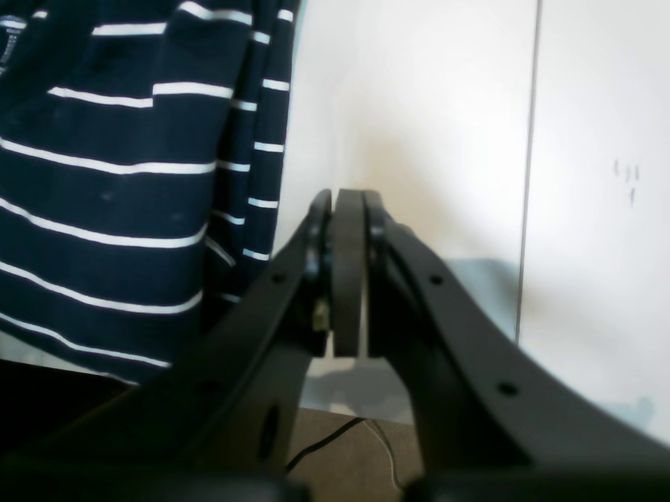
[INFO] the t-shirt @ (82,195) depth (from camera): 20 centimetres.
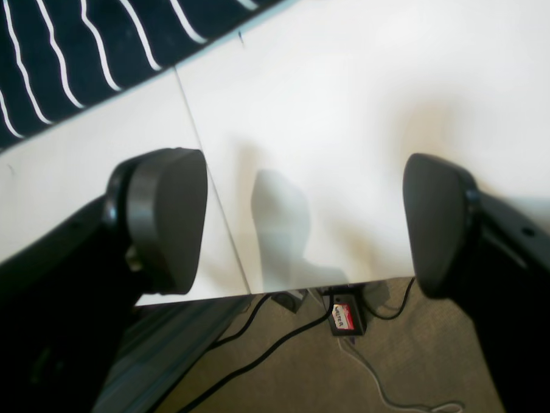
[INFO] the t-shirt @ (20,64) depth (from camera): 19 centimetres.
